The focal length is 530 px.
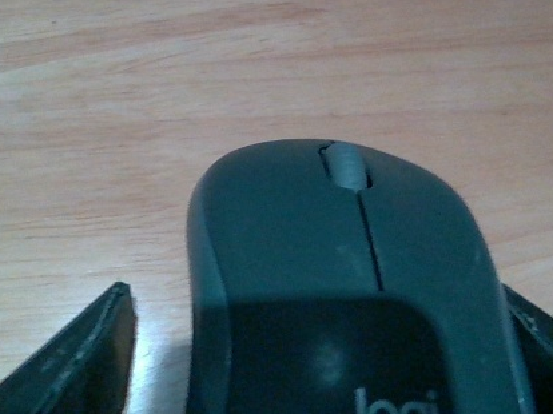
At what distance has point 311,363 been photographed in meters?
0.076

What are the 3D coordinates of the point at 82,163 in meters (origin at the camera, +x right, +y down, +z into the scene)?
(-0.046, -0.010, 0.123)

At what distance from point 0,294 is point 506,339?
0.094 metres

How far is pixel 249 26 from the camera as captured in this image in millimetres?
154

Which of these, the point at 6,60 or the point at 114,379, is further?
the point at 6,60

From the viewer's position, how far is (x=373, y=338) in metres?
0.078

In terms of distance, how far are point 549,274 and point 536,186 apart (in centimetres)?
2.5

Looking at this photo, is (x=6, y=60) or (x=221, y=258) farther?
(x=6, y=60)

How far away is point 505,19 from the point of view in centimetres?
17.4

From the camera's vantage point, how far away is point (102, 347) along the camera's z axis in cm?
8.3

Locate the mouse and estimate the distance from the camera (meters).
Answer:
(339,246), 0.087 meters

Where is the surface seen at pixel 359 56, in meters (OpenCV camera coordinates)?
(0.024, -0.044, 0.155)

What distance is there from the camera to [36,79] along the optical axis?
13.3 centimetres

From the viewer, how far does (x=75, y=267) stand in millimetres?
111

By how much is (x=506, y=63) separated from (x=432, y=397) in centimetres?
12.3

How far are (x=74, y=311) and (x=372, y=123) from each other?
87 mm

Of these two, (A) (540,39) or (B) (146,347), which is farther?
(A) (540,39)

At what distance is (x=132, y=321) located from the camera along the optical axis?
0.330 ft
